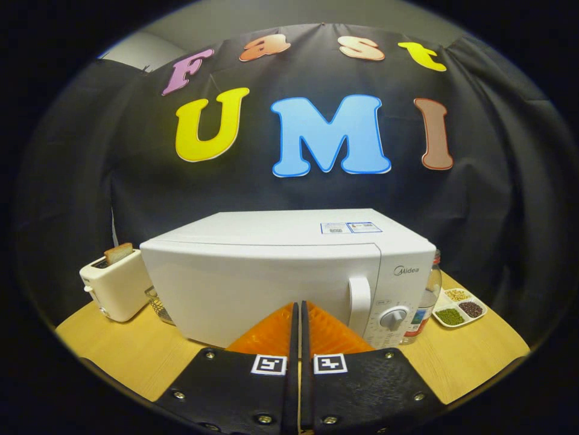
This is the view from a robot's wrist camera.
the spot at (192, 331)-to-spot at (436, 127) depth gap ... 18.8cm
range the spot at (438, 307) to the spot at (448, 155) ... 52.0cm
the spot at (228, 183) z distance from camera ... 60.2cm
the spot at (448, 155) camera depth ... 45.1cm
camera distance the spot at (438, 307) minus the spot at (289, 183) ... -27.5cm
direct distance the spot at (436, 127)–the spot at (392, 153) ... 21.3cm
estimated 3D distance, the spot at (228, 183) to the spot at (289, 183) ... 19.4cm
